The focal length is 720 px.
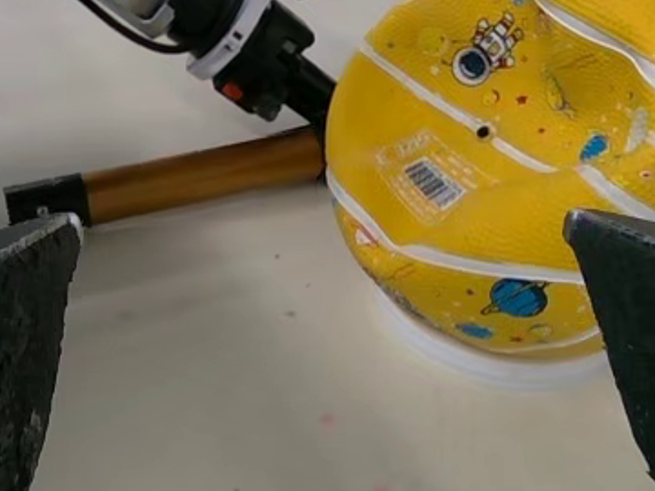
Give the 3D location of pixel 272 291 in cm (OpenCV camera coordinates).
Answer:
(-2.6, 2.1, 33.1)

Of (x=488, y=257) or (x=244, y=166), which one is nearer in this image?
(x=488, y=257)

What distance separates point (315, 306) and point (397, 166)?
0.079 meters

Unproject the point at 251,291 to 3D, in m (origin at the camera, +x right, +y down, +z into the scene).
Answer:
(-0.036, 0.021, 0.330)

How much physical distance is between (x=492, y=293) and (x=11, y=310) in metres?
0.189

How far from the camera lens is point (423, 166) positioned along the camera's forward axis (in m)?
0.281

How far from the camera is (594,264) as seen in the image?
101mm

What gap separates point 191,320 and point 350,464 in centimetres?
9.6

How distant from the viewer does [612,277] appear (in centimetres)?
9.6

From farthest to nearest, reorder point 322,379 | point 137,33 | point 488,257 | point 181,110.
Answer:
point 181,110 → point 137,33 → point 322,379 → point 488,257

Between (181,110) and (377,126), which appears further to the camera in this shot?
(181,110)

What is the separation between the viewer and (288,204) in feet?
1.272

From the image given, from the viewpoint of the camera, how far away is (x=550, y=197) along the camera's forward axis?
0.746 feet

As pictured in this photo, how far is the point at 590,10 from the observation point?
23.4 centimetres

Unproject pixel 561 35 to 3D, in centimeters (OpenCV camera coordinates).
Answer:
(8.0, -7.2, 24.5)

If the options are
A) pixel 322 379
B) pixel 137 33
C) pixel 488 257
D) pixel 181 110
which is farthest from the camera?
pixel 181 110

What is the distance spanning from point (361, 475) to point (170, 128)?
274mm

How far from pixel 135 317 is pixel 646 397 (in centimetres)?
25.5

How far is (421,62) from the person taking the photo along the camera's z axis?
29.4 cm

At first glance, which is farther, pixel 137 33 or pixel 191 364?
pixel 137 33

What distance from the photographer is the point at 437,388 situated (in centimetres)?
29.2

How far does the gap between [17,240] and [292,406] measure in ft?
0.688

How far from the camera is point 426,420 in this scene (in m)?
0.279
